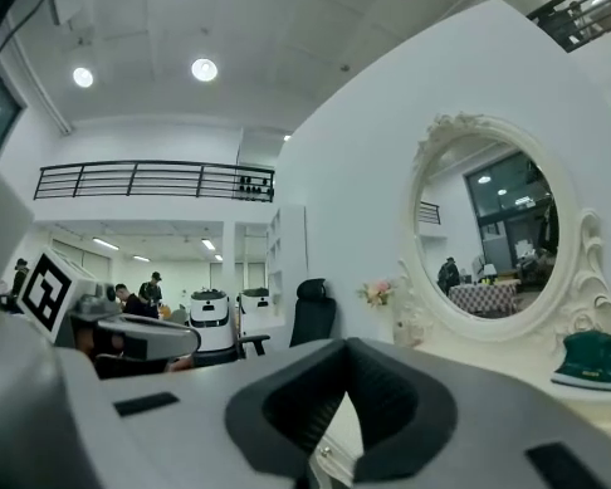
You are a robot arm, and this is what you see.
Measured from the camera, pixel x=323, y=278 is 4.6 ft away.
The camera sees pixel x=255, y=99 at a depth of 13.2 ft.
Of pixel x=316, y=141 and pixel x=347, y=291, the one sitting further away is pixel x=316, y=141.
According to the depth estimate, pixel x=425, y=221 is 2.0 ft from the camera.
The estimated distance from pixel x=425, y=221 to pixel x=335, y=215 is 2.3 ft.
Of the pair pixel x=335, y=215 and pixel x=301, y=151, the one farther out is pixel x=301, y=151.
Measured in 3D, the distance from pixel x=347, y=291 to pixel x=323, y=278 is 1.1 ft.
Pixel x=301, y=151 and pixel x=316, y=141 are 1.6 ft apart.
